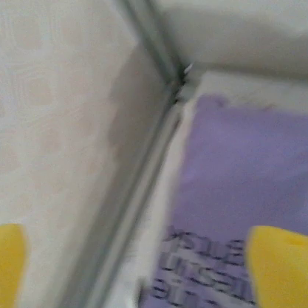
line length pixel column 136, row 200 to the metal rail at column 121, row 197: 2.7 cm
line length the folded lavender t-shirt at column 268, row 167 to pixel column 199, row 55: 20.6 cm
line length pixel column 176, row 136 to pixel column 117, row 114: 10.7 cm
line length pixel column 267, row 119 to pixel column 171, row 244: 12.7 cm
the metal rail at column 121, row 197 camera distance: 38.4 cm
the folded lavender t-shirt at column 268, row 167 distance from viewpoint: 23.0 cm
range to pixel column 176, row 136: 28.3 cm
